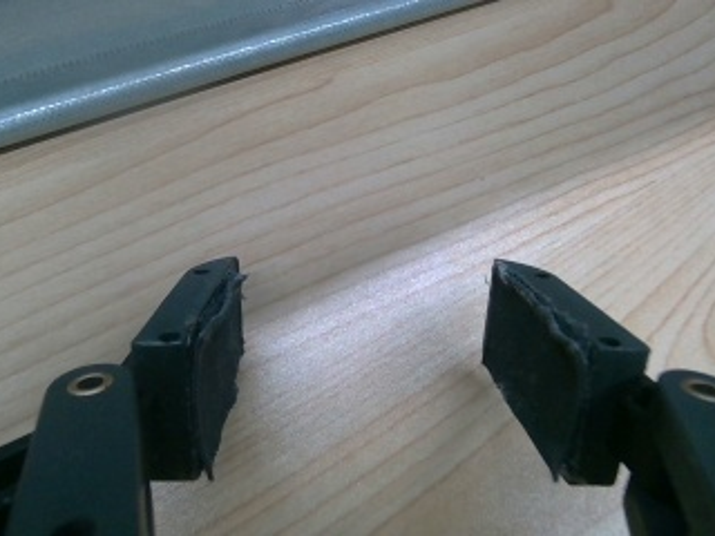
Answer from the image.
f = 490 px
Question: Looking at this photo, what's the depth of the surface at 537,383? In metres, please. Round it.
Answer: Depth: 0.08 m.

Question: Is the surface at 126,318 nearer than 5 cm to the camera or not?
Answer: No

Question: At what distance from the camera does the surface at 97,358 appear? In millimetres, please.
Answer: The depth is 101 mm.

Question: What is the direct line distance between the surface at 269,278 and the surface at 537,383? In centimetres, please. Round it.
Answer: My estimate is 6 cm.

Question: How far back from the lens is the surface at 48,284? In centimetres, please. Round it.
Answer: 11 cm or so.

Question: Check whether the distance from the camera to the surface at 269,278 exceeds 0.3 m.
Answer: No

